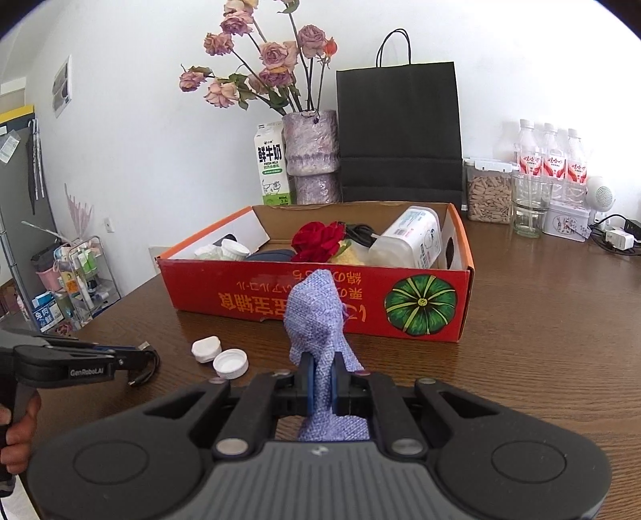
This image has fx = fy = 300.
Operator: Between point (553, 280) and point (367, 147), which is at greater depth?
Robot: point (367, 147)
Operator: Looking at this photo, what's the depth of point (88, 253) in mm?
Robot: 1261
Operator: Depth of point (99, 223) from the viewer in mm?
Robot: 1345
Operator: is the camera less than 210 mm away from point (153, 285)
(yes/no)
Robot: no
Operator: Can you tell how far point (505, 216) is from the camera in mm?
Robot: 510
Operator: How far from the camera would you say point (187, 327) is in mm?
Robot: 314
